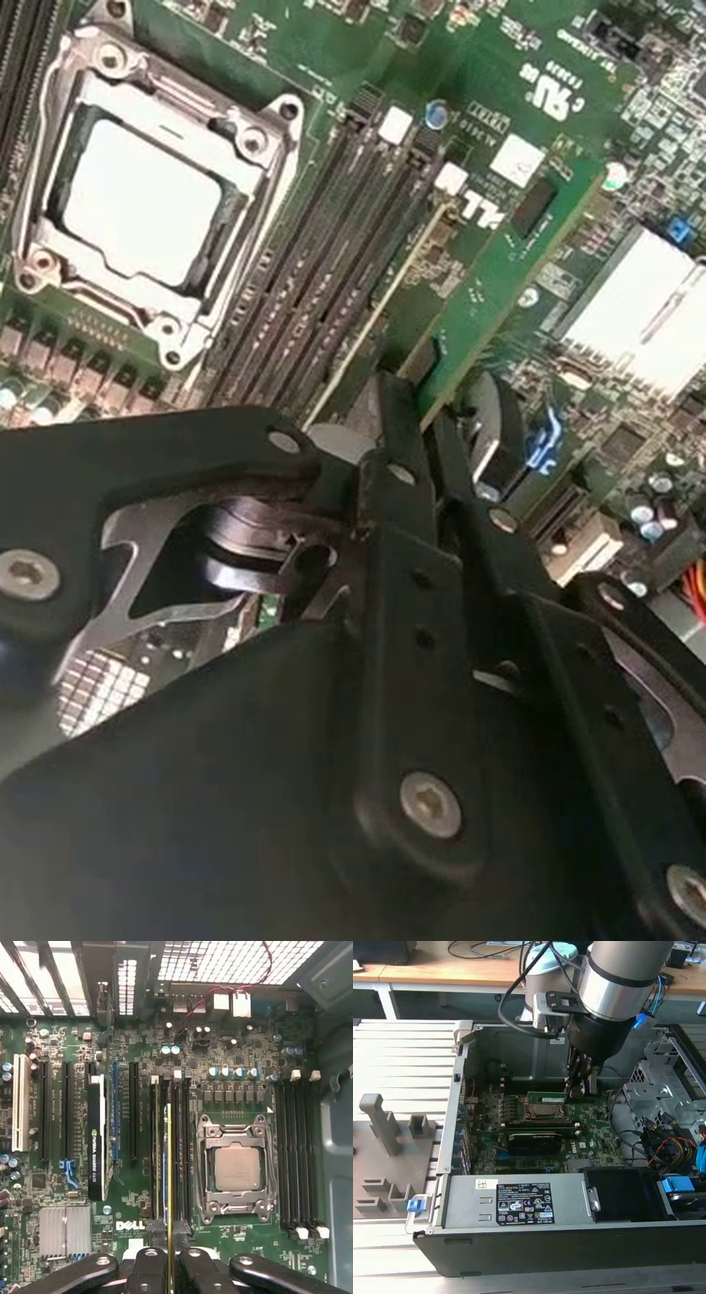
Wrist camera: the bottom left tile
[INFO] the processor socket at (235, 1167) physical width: 4 centimetres
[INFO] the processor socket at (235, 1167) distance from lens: 27 centimetres
